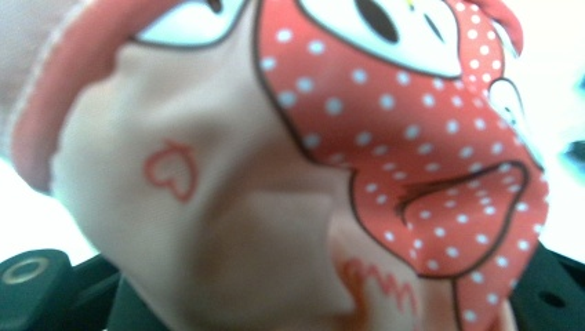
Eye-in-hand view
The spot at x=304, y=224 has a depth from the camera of six centimetres.
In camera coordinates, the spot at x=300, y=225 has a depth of five centimetres.
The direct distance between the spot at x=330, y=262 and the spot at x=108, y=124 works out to five centimetres.
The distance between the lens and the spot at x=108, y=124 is five centimetres.
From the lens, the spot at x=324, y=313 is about six centimetres away.
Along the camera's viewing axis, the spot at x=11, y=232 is twenty-three centimetres out.
